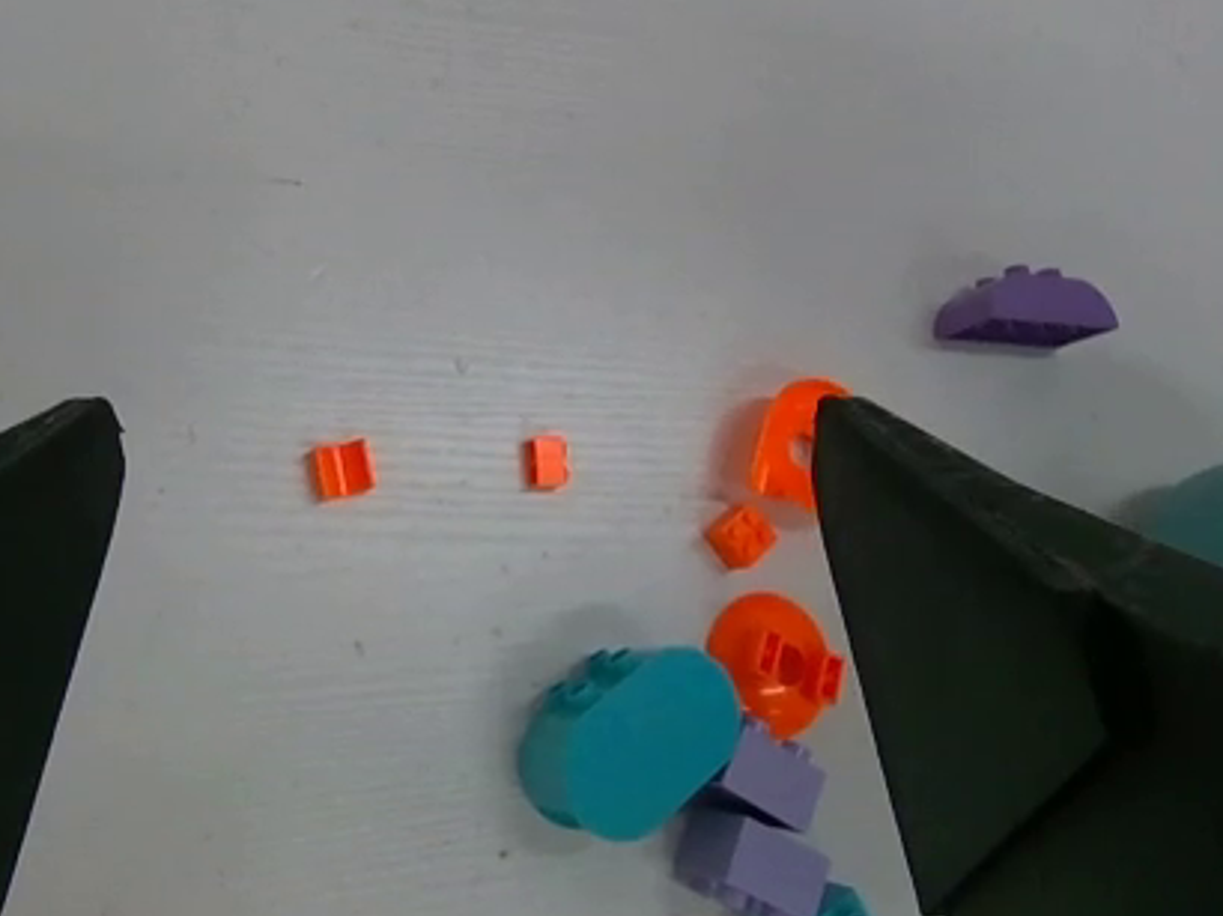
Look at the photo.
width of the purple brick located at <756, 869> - 26 mm
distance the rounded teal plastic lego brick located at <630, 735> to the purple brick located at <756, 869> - 54 mm
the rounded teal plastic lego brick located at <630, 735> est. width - 64 mm
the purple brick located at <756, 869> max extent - 42 mm
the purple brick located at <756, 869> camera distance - 334 mm
